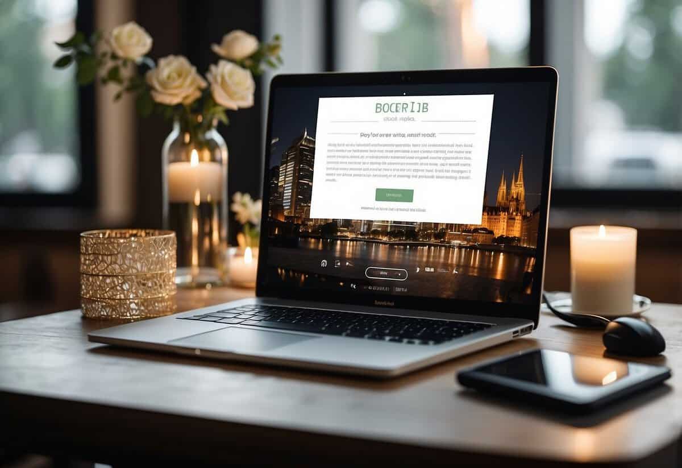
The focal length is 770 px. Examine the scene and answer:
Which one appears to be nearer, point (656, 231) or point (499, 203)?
point (499, 203)

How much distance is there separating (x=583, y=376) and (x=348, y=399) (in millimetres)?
210

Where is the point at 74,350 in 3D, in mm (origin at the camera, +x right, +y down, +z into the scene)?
(-293, 128, 845)

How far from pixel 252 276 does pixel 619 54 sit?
1.81 metres

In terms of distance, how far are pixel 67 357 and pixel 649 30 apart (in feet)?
7.63

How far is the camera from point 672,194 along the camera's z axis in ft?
8.29

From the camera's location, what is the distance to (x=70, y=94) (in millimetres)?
3266

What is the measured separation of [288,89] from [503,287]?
0.43 metres

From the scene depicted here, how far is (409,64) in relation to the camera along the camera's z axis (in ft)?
9.47

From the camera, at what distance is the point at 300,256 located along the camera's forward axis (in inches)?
42.9

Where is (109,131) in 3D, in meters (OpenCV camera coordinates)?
(-0.95, -0.42, 3.17)

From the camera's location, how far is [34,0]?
130 inches

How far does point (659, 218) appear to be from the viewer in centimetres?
242

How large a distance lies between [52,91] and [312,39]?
1.21 meters

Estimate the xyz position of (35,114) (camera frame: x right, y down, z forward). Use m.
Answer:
(-1.33, -0.52, 3.35)

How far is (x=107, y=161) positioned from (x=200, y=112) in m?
1.94

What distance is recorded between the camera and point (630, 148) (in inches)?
103

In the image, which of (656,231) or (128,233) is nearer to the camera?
(128,233)

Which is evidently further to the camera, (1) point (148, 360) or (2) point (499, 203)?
(2) point (499, 203)

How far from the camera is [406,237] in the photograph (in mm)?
1021

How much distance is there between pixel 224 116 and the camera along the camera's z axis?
4.58ft

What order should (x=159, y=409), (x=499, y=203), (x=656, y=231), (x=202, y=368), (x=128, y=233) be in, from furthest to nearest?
(x=656, y=231)
(x=128, y=233)
(x=499, y=203)
(x=202, y=368)
(x=159, y=409)

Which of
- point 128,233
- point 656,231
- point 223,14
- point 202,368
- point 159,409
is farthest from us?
point 223,14
